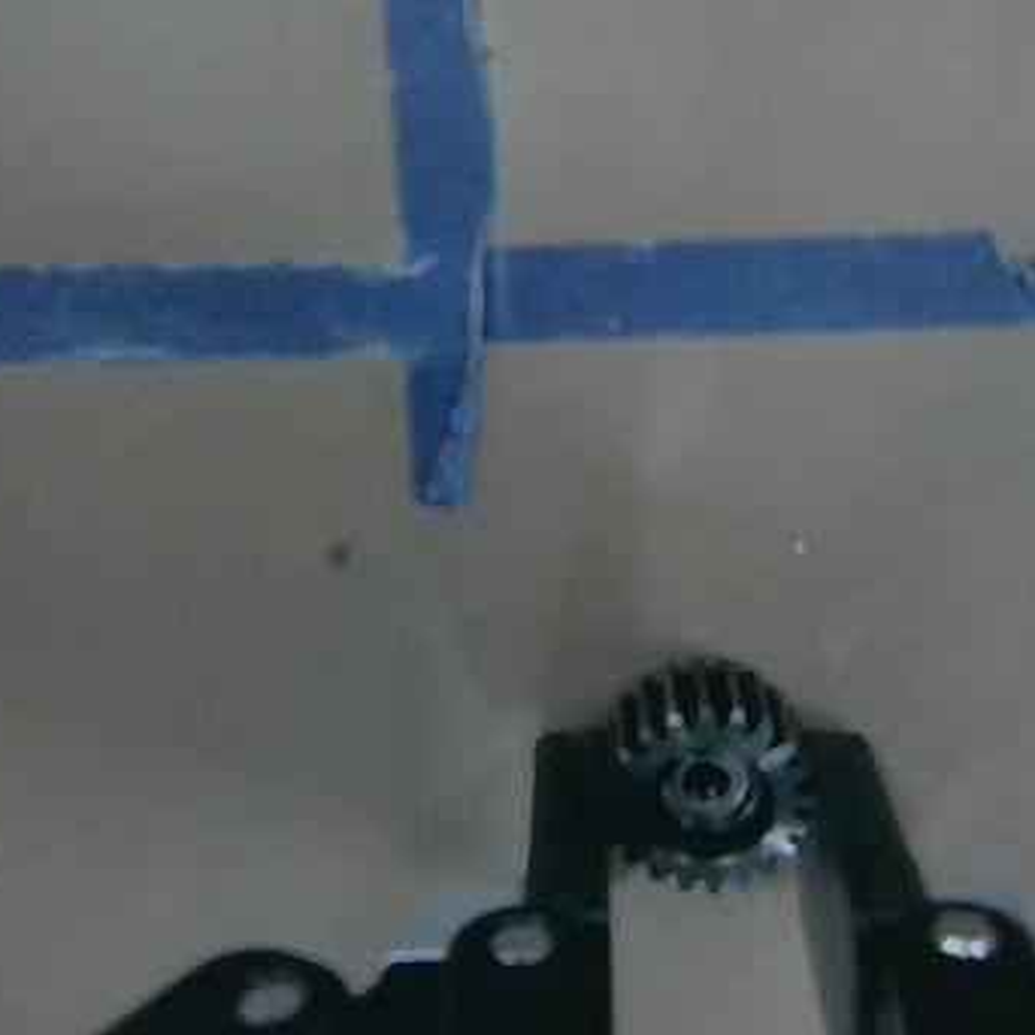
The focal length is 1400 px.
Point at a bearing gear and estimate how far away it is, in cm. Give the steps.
Pixel: (715, 788)
Edges: (620, 786), (804, 764)
Span in the image = √((804 - 620)² + (786 - 764)²) = 185 px
Actual span ≈ 1.9 cm
Distance = focal length · actual span / span in the image = 1400 · 1.9 / 185 = 14.4 cm
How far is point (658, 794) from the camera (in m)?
0.14
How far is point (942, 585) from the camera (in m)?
0.15
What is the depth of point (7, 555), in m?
0.15
